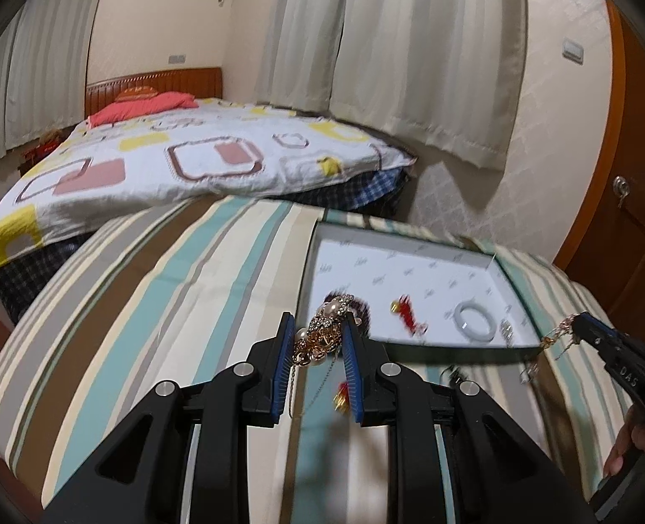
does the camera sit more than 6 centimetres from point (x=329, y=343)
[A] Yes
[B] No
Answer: A
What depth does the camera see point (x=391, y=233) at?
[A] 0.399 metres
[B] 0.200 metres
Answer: A
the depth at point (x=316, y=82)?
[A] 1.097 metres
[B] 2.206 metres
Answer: A
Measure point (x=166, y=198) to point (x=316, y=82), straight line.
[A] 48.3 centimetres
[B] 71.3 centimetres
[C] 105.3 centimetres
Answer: C
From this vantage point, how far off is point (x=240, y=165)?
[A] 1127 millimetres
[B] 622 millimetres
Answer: B
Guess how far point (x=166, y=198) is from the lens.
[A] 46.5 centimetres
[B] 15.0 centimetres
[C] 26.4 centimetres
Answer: A
